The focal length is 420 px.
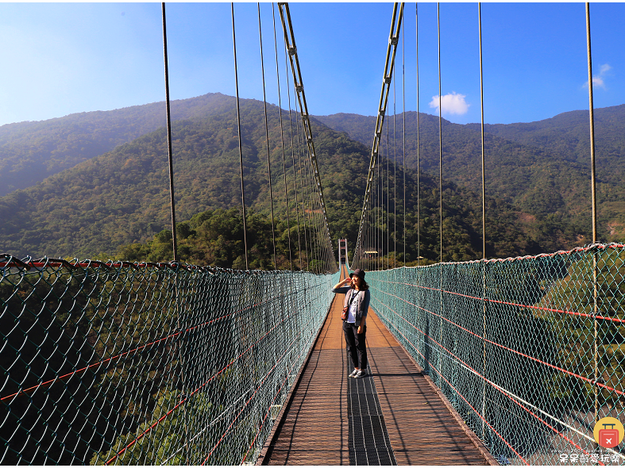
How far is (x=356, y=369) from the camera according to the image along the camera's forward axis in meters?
4.73

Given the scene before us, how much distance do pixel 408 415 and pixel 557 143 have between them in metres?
65.1

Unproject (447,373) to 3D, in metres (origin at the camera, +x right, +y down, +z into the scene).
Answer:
(1.30, 1.34, 4.00)

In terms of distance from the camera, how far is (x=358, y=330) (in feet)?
14.7

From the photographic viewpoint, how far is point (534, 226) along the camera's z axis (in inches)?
1116

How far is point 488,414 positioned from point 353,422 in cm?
105

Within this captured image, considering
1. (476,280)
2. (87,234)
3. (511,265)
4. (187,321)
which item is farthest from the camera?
(87,234)

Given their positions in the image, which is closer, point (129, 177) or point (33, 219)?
point (33, 219)

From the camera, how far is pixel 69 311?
1.15 metres

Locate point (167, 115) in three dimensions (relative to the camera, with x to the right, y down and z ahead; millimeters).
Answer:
(-1040, -854, 2989)

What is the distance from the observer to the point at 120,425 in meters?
8.49

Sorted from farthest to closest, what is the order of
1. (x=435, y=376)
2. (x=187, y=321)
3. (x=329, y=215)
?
(x=329, y=215)
(x=435, y=376)
(x=187, y=321)

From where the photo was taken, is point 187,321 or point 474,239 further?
point 474,239

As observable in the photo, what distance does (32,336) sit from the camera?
4.23 metres

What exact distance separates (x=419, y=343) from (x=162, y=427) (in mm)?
4197

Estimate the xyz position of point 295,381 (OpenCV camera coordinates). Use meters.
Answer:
(-0.19, 1.64, 4.61)

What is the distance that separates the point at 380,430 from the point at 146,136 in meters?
47.0

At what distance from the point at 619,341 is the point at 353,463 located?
1.93 m

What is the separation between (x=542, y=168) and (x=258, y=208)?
1167 inches

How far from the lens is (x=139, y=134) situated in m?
59.6

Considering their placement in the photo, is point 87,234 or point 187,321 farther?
point 87,234

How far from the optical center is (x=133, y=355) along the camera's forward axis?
1.45 meters

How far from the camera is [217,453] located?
7.35 feet
